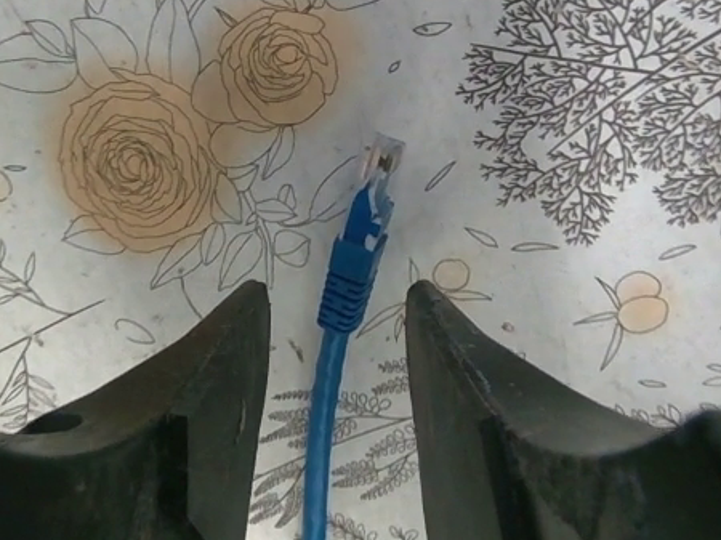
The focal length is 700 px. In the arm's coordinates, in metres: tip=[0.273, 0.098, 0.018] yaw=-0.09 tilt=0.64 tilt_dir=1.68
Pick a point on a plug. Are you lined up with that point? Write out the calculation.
Plug: pixel (378, 175)
Going straight down, the gripper lands at: (336, 295)
Gap right in the image ≈ 0.009 m
Gap up in the image ≈ 0.026 m
Image right, in the arm's axes = (cos(yaw), sin(yaw)) = (cos(-0.09), sin(-0.09)) = (0.996, -0.090)
Image up, in the arm's axes = (-sin(yaw), cos(yaw)) = (0.090, 0.996)
Move = gap right · image right + gap up · image up = 0.009 · (0.996, -0.090) + 0.026 · (0.090, 0.996) = (0.011, 0.025) m
Target = tip + move = (0.273, 0.098) + (0.011, 0.025) = (0.284, 0.123) m
Distance to move = √(0.011² + 0.025²) = 0.027 m
Lined up (within 0.02 m)? 0.027 ≥ 0.02, so no
